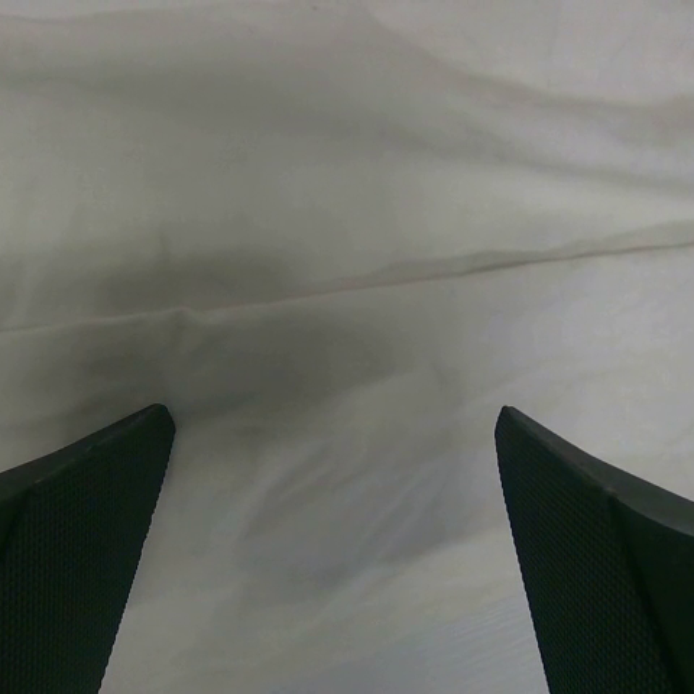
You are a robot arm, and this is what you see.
Compute the distance between the fingertips and the creased cream-white t-shirt at pixel [367, 217]. (in mm) Number only. 56
